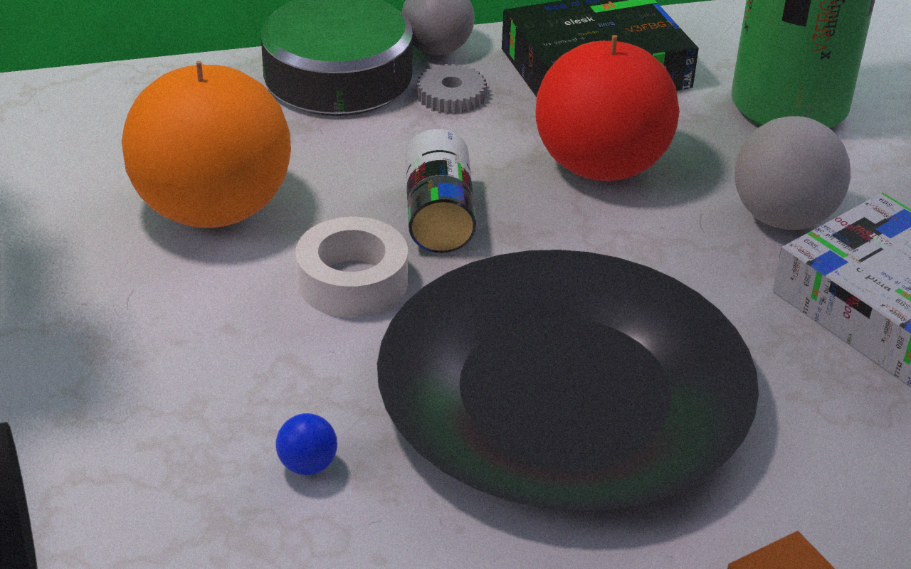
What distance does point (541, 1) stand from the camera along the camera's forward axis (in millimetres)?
1237

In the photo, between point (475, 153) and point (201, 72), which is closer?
point (201, 72)

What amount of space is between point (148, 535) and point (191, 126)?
20.3 centimetres

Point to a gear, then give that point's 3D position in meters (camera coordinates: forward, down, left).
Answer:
[451,89], at (0.839, -0.109, 0.002)

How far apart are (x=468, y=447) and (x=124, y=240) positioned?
8.85 inches

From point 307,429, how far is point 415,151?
0.20m

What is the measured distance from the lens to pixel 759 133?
73.9 centimetres

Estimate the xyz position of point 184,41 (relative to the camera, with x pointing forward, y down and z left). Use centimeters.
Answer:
(118.2, -19.2, 21.4)

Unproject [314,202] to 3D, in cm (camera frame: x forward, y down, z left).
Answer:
(76.9, -4.2, 7.3)

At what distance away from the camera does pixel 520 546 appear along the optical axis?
1.957ft

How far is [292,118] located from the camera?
0.83m

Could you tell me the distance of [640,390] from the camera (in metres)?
0.66

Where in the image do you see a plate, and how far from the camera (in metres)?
(567, 380), 0.665 metres

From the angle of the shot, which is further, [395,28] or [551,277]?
[395,28]

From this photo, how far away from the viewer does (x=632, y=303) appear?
697 millimetres

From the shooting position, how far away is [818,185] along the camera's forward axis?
724 mm

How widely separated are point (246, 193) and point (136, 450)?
0.15 meters

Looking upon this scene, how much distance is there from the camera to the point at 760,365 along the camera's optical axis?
682 mm

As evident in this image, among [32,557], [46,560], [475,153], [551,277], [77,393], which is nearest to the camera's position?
[32,557]
